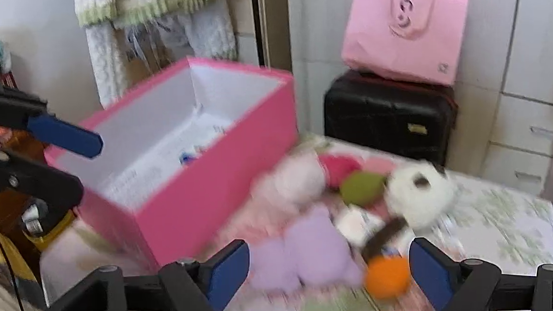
Horizontal move in the image needed to bring the purple plush at (312, 255) to the white panda plush at (421, 192): right.
Measured along the camera's axes, the move that sends the white panda plush at (421, 192) to where the green sponge at (363, 188) is comes to 2.2 inches to the left, 0.1 inches up and 1.7 inches forward.
The way the white panda plush at (421, 192) must go, vertically in the frame, to land at the purple plush at (312, 255) is down.
